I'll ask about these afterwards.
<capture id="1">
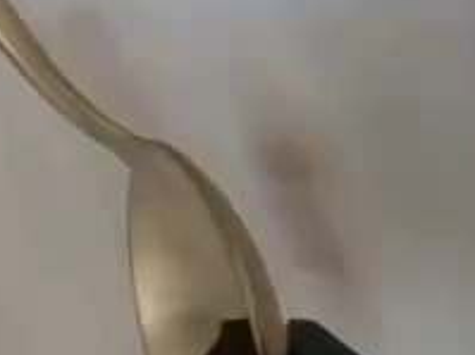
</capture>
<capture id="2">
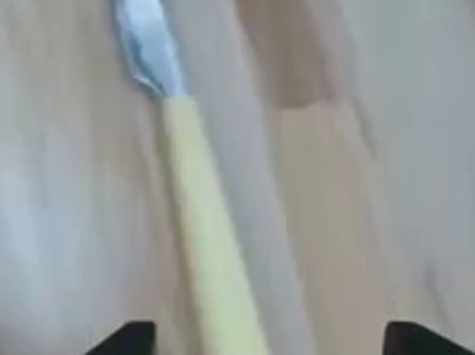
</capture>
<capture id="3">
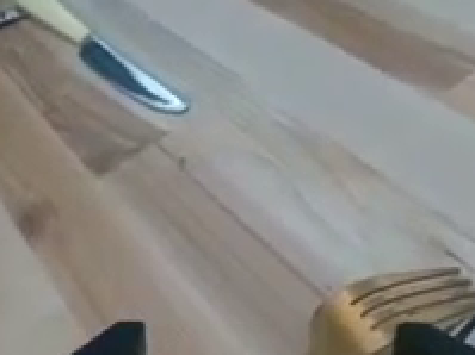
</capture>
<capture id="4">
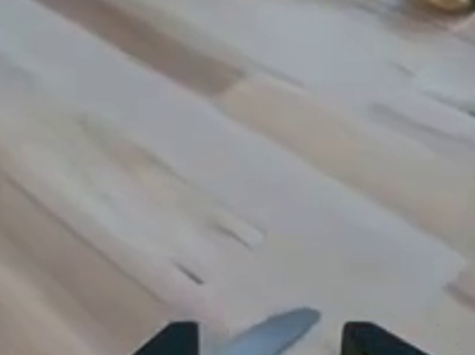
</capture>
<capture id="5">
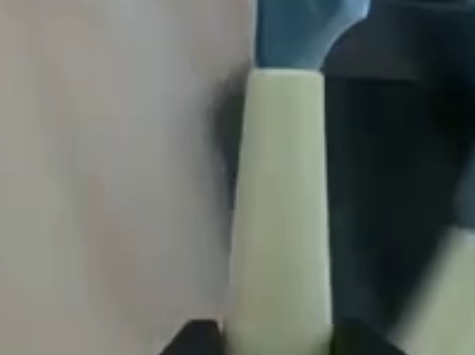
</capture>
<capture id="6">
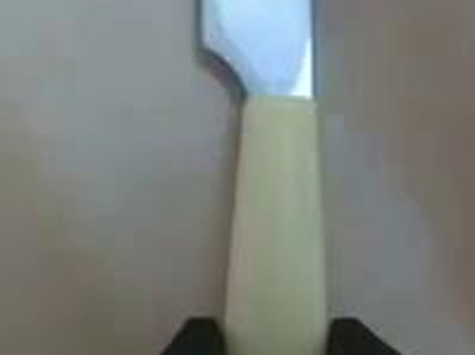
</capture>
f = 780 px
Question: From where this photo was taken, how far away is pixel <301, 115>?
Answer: Close to 10.9 cm.

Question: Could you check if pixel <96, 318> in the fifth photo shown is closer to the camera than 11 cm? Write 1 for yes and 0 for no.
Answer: 0

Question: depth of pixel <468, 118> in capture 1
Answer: I'd say 14.6 cm.

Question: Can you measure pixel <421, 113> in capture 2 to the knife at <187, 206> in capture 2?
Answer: My estimate is 10.2 cm.

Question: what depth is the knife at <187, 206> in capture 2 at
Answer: Roughly 23.3 cm from the viewpoint.

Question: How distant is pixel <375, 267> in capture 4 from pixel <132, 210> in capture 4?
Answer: 10.5 cm

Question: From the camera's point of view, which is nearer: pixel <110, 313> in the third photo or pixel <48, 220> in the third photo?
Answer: It's pixel <110, 313> in the third photo.

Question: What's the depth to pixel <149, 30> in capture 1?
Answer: That's 14.6 cm.

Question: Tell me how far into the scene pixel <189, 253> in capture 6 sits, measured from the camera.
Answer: It's roughly 10.9 cm from the lens.

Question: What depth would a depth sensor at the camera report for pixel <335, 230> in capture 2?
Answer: The camera is 25.8 cm from pixel <335, 230> in capture 2.

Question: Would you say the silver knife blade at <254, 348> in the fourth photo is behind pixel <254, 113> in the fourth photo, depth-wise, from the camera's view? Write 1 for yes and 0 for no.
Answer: 0

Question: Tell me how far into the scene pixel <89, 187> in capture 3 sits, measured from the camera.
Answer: 36.6 cm, roughly.

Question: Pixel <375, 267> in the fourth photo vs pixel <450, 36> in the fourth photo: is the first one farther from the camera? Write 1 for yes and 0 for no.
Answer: 0

